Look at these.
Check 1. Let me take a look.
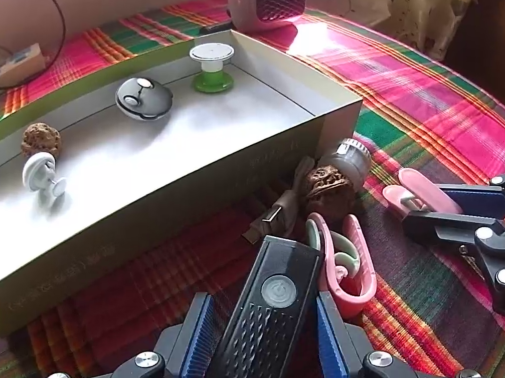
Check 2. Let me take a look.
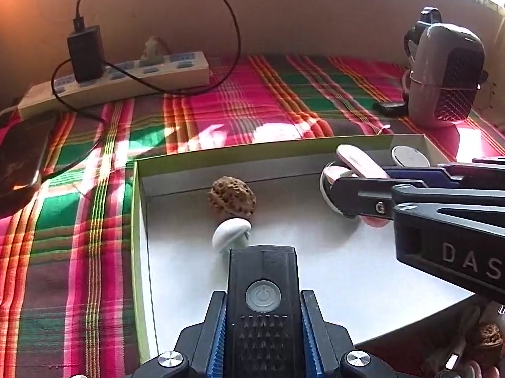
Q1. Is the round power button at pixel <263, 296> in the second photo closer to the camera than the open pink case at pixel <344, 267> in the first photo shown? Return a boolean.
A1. true

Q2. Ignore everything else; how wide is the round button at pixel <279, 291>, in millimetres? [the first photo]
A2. 12

